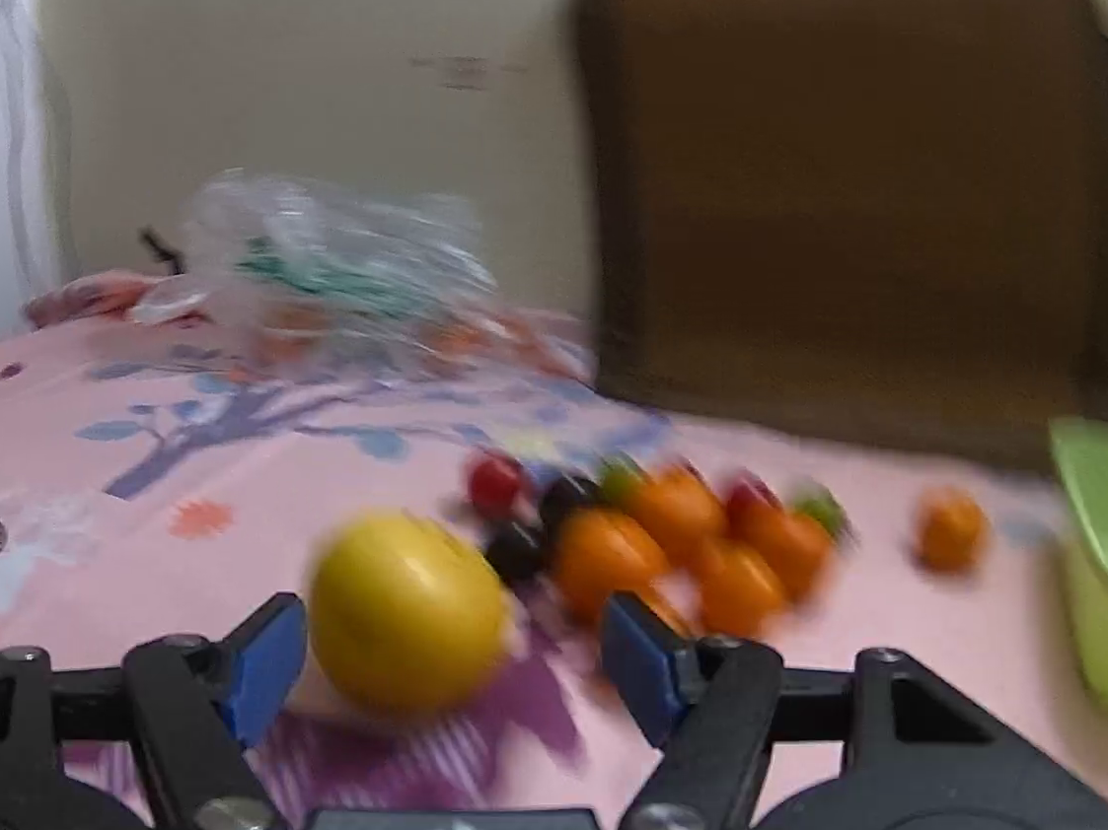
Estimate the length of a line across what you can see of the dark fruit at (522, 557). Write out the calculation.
True size ≈ 2.4 cm
Edge pixels: (499, 524), (536, 576)
Size in pixels = √((536 - 499)² + (576 - 524)²) = 64 px
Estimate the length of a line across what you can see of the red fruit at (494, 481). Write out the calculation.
True size ≈ 2.9 cm
Edge pixels: (486, 518), (502, 453)
Size in pixels = √((502 - 486)² + (518 - 453)²) = 67 px
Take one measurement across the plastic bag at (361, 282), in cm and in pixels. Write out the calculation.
True size ≈ 22.9 cm
Edge pixels: (186, 261), (496, 299)
Size in pixels = √((496 - 186)² + (299 - 261)²) = 312 px
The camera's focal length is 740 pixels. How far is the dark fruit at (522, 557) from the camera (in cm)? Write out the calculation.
Distance from the camera = focal length × true size / size in pixels = 740 × 2.4 / 64 = 27.8 cm
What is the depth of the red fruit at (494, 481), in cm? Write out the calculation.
Distance from the camera = focal length × true size / size in pixels = 740 × 2.9 / 67 = 32.0 cm
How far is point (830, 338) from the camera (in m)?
0.437
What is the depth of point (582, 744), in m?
0.200
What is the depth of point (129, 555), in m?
0.298
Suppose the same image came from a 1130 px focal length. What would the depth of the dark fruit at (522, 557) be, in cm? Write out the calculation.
Distance from the camera = focal length × true size / size in pixels = 1130 × 2.4 / 64 = 42.4 cm
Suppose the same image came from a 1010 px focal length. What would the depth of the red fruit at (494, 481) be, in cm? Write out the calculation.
Distance from the camera = focal length × true size / size in pixels = 1010 × 2.9 / 67 = 43.7 cm
